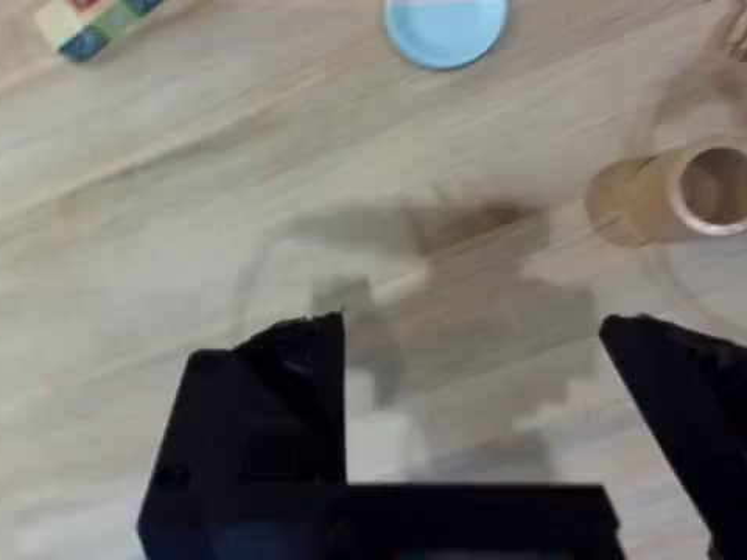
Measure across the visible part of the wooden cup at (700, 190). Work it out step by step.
Actual size ≈ 5.2 cm
Opposite edges: (695, 144), (705, 235)
Apparent size = √((705 - 695)² + (235 - 144)²) = 92 px
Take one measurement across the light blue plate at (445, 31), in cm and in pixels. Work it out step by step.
Actual size ≈ 7.2 cm
Opposite edges: (389, 35), (498, 35)
Apparent size = 498 - 389 = 109 px
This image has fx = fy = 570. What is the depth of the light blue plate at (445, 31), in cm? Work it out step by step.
Distance = focal length × actual size / apparent size = 570 × 7.2 / 109 = 37.7 cm
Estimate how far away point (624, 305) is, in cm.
38.1
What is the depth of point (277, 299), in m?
0.41
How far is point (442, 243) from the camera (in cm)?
39.3
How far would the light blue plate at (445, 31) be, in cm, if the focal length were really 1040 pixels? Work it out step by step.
Distance = focal length × actual size / apparent size = 1040 × 7.2 / 109 = 68.7 cm
